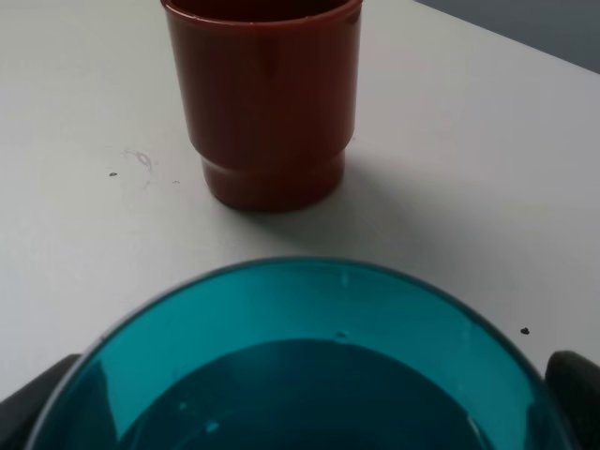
<question>Is it pixel <504, 124> or the red cup at <263, 93> that's farther from the camera? Tell me briefly.</question>
<answer>Pixel <504, 124>, by depth.</answer>
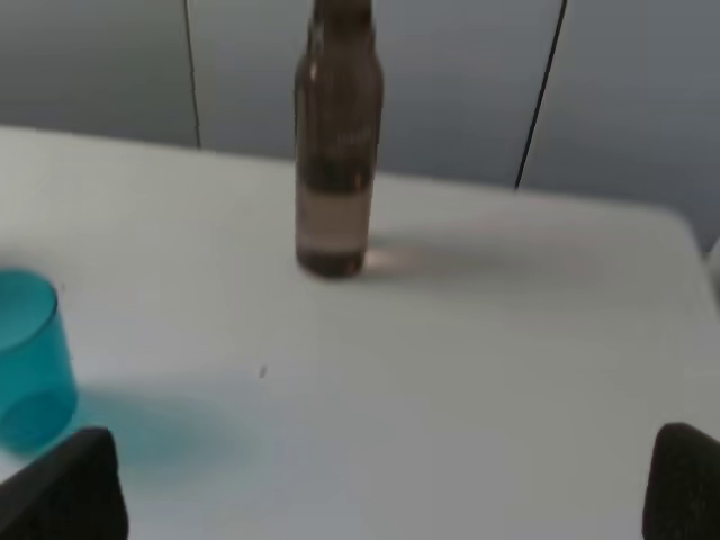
<question>Is it the bottle at <335, 147> or the teal cup at <28, 358> that's farther from the camera? Tell me briefly.</question>
<answer>The bottle, by depth.</answer>
